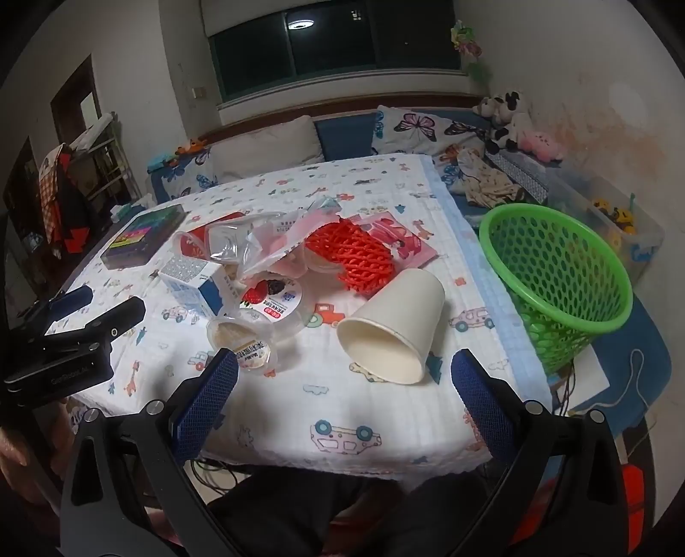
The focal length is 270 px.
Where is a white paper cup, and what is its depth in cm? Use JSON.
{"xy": [395, 327], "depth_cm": 17.3}
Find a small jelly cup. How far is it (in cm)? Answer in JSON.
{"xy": [246, 347], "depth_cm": 21.9}
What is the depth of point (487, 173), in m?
1.019
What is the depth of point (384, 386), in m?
0.206
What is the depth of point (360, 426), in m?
0.183
